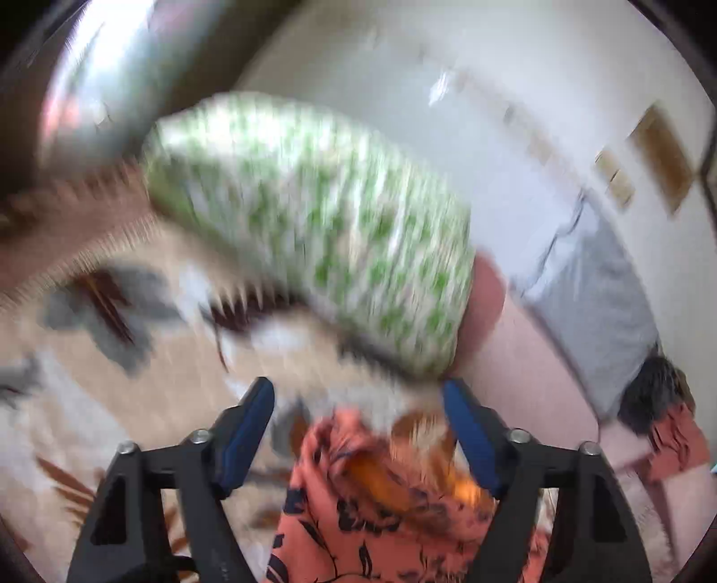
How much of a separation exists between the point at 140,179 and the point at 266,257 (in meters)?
0.241

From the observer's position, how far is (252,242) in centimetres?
28.1

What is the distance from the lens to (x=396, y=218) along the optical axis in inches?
12.79

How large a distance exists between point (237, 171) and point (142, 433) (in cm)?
26.2

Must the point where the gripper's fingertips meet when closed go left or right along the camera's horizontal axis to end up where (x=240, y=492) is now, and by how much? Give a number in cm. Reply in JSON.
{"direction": "left", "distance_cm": 8.5}

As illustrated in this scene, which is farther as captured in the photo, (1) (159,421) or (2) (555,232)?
(2) (555,232)

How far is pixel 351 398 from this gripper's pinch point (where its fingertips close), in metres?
0.179

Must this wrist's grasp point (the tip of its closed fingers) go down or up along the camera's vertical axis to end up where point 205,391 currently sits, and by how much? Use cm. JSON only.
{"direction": "down", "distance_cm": 3.3}

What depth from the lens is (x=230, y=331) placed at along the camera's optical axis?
0.253 meters

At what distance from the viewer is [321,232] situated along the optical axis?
11.34 inches

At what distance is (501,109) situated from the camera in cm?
52.0

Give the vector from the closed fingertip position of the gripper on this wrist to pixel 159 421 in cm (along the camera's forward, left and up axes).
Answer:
(1.8, 14.3, -4.7)

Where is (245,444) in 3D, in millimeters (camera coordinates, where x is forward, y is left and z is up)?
(77, 37, -45)

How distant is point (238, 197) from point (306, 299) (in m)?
0.144

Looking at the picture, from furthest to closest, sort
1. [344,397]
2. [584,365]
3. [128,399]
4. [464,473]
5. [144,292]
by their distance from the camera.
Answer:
[584,365]
[464,473]
[344,397]
[144,292]
[128,399]

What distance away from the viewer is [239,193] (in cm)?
25.4

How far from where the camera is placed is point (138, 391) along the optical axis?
5.93 inches

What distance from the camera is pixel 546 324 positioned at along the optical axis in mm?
544

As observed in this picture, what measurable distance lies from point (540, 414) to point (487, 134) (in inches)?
27.69

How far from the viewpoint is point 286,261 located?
0.292 meters

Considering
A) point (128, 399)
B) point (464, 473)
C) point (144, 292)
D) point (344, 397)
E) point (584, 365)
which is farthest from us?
point (584, 365)

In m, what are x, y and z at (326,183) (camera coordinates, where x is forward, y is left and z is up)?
(0.291, 0.036, 0.144)

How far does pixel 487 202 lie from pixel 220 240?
2.091ft

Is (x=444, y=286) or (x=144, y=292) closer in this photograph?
(x=144, y=292)

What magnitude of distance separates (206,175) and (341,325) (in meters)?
0.242

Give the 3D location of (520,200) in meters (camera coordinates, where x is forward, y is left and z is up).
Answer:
(0.596, -0.434, 0.287)

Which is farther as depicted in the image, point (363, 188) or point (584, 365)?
point (584, 365)
